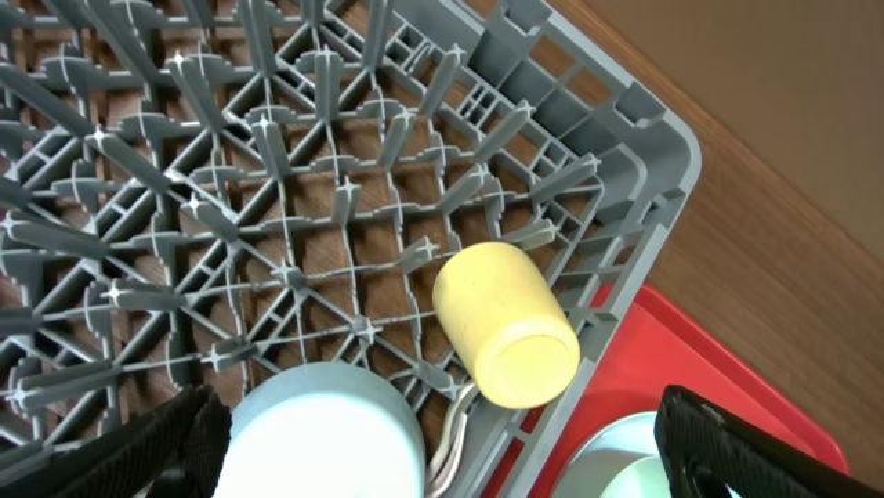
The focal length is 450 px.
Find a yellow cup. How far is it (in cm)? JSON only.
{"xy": [495, 305], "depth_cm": 23.6}
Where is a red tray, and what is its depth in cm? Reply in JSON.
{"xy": [665, 353], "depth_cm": 37.2}
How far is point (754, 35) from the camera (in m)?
0.457
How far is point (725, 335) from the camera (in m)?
0.393
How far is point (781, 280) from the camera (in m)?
0.419
